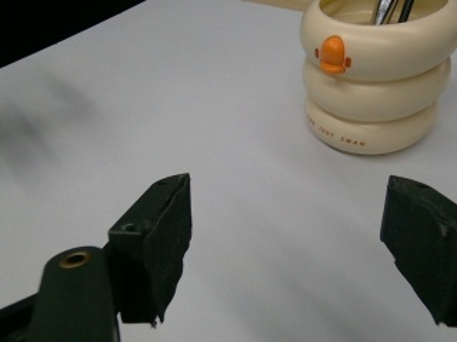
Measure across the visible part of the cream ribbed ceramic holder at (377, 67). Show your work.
Physical size: about 9.4 cm
Edge pixels: (303, 76), (449, 76)
Size in the image = 449 - 303 = 146 px
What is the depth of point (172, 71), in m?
0.383
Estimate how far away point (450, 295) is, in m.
0.070
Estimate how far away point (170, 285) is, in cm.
8.0
